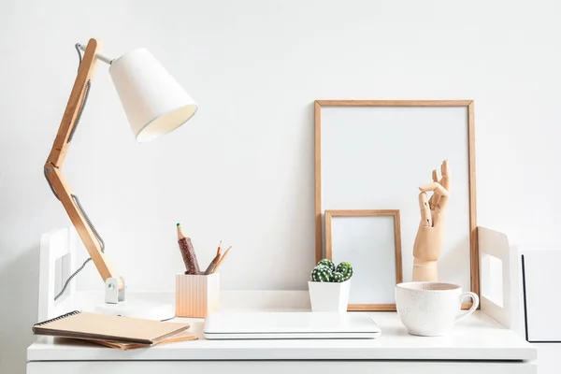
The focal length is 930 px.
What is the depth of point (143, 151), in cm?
190.3
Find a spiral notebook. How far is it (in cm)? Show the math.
Pixel: (108, 327)
Edge pixels: (34, 325), (185, 329)
Apparent size = sqrt((185 - 34)^2 + (329 - 325)^2) = 151 px
True size: about 25.3 cm
Depth = focal length * true size / apparent size = 930 * 25.3 / 151 = 155.8 cm
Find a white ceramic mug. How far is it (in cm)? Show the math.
Pixel: (431, 307)
Edge pixels: (396, 307), (478, 305)
Apparent size = sqrt((478 - 396)^2 + (307 - 305)^2) = 82 px
True size: about 14.0 cm
Depth = focal length * true size / apparent size = 930 * 14.0 / 82 = 158.8 cm
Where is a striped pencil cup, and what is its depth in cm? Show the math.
Pixel: (196, 294)
Edge pixels: (176, 309), (219, 279)
Apparent size = sqrt((219 - 176)^2 + (309 - 279)^2) = 52 px
True size: about 10.0 cm
Depth = focal length * true size / apparent size = 930 * 10.0 / 52 = 178.8 cm
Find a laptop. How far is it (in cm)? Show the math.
Pixel: (289, 324)
Edge pixels: (205, 324), (379, 328)
Apparent size = sqrt((379 - 205)^2 + (328 - 324)^2) = 174 px
True size: about 29.9 cm
Depth = focal length * true size / apparent size = 930 * 29.9 / 174 = 159.8 cm
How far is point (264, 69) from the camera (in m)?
1.915
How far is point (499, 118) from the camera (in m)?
1.923
